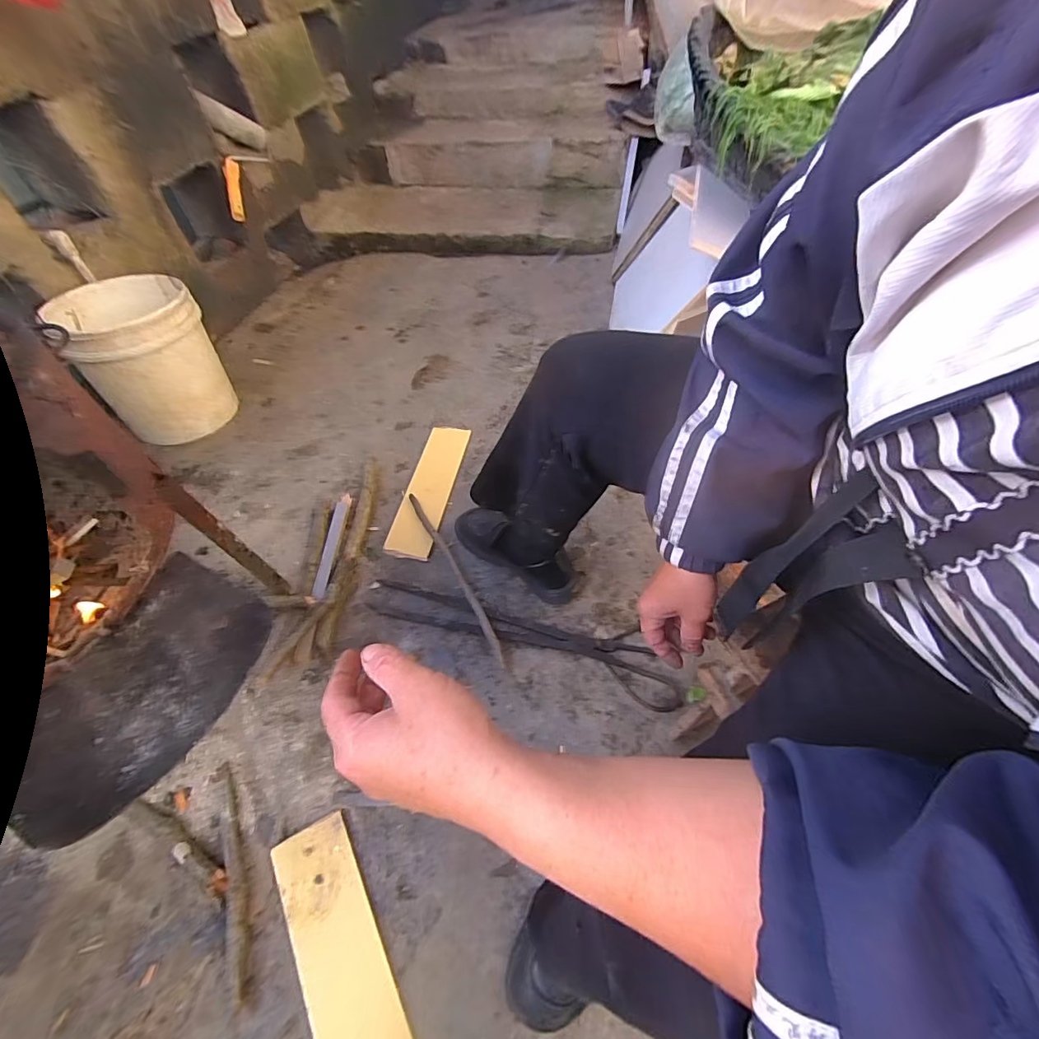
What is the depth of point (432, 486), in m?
0.911
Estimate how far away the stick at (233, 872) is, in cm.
55.4
